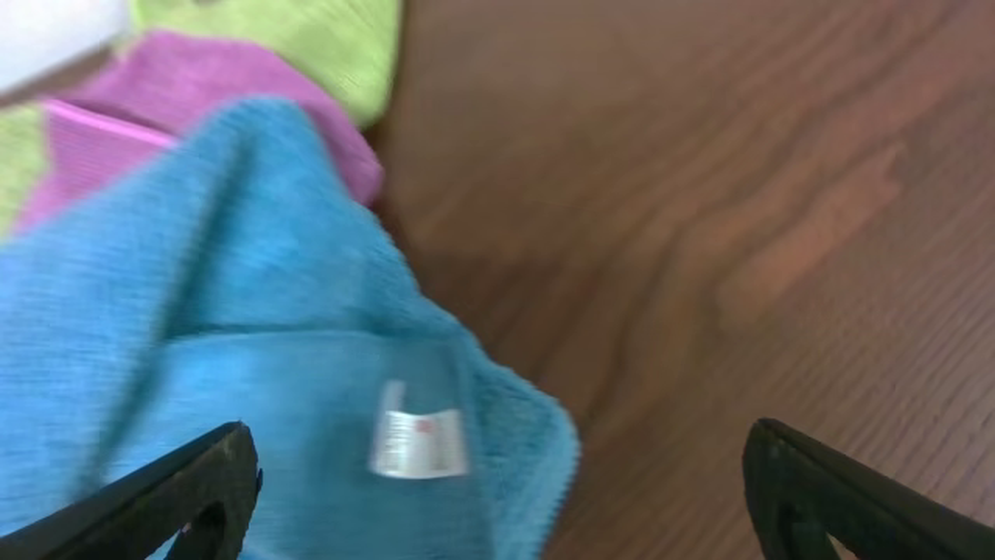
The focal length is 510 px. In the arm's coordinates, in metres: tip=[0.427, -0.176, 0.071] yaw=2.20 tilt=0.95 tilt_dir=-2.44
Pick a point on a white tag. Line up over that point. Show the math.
White tag: at (420, 451)
Where the gripper would land: (513, 496)
Offset right in the picture ≈ -0.025 m
Offset up in the picture ≈ 0.011 m
Picture right, in the arm's axes = (cos(yaw), sin(yaw)) = (cos(2.20), sin(2.20)) = (-0.589, 0.808)
Picture up, in the arm's axes = (-sin(yaw), cos(yaw)) = (-0.808, -0.589)
Move = offset right * picture right + offset up * picture up = -0.025 * (-0.589, 0.808) + 0.011 * (-0.808, -0.589) = (0.006, -0.027) m
New position = tip + move = (0.427, -0.176) + (0.006, -0.027) = (0.433, -0.203) m
Distance to move = sqrt(0.006^2 + (-0.027)^2) = 0.028 m
Lined up already (within 0.02 m)? 0.028 >= 0.02, so no
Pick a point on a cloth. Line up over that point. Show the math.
Cloth: at (212, 302)
Where the gripper would land: (513, 496)
Offset right in the picture ≈ -0.092 m
Offset up in the picture ≈ 0.054 m
Picture right, in the arm's axes = (cos(yaw), sin(yaw)) = (cos(2.20), sin(2.20)) = (-0.589, 0.808)
Picture up, in the arm's axes = (-sin(yaw), cos(yaw)) = (-0.808, -0.589)
Move = offset right * picture right + offset up * picture up = -0.092 * (-0.589, 0.808) + 0.054 * (-0.808, -0.589) = (0.011, -0.106) m
New position = tip + move = (0.427, -0.176) + (0.011, -0.106) = (0.438, -0.282) m
Distance to move = sqrt(0.011^2 + (-0.106)^2) = 0.107 m
Lined up already (within 0.02 m)? 0.107 >= 0.02, so no
